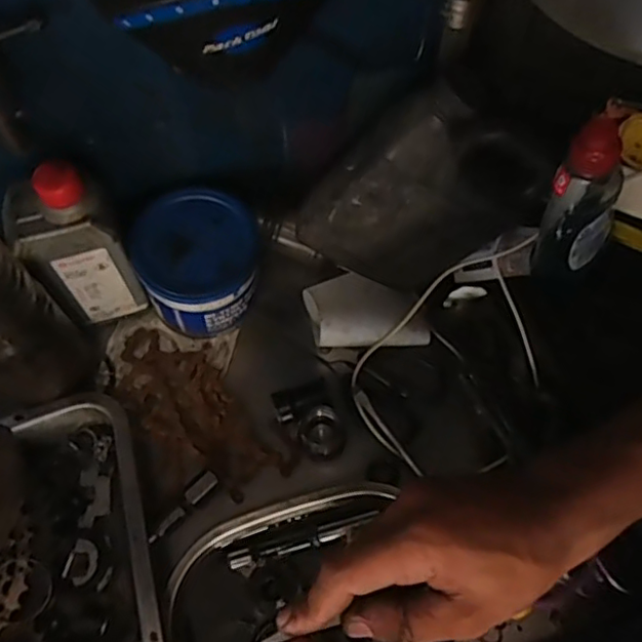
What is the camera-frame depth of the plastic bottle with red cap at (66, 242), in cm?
49.8
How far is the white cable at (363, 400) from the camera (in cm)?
52.4
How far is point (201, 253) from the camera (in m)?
0.498
